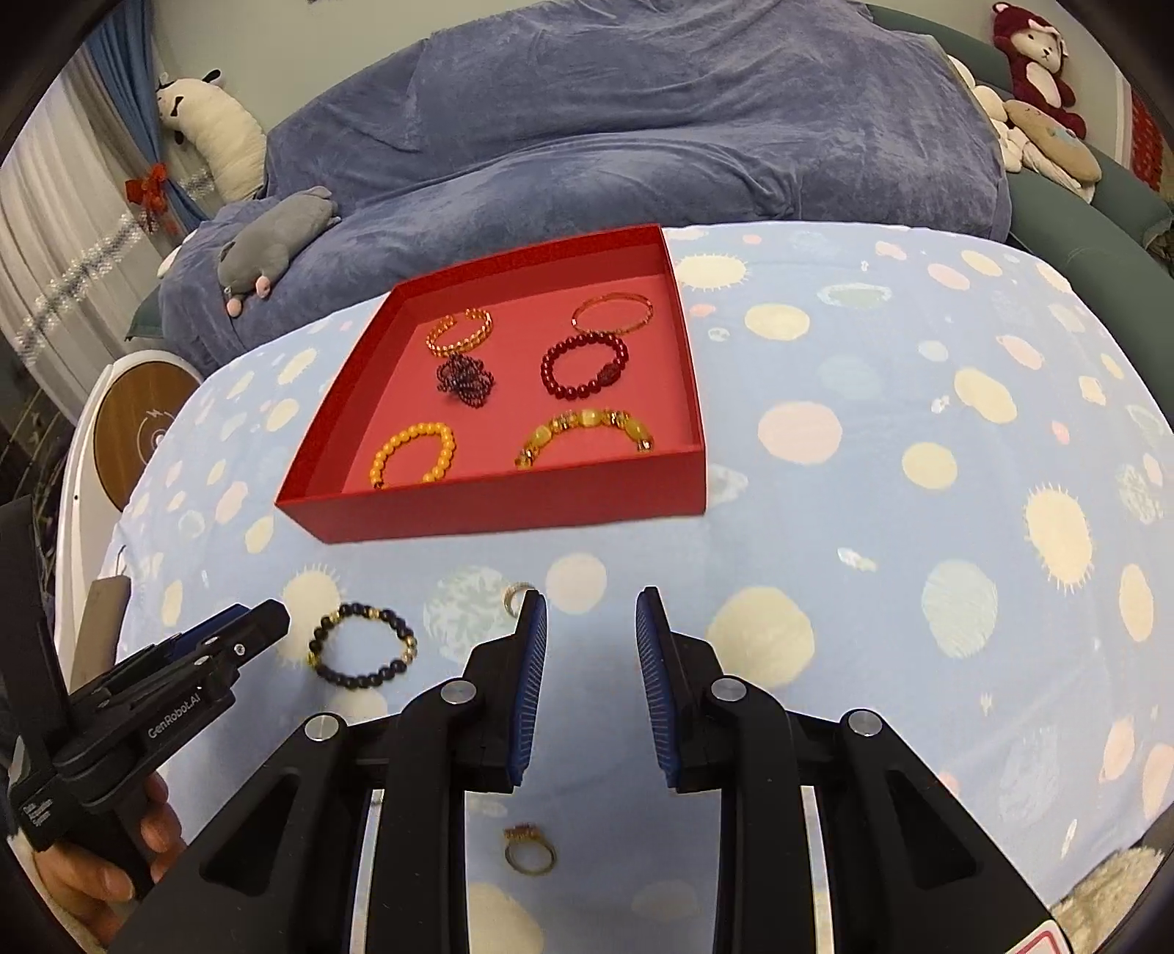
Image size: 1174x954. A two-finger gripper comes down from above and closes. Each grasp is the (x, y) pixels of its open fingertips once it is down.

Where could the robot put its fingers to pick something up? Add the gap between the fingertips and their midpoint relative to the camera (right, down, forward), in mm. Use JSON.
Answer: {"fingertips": [[415, 409], [507, 353]], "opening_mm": 78, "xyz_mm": [-93, -82, 315]}

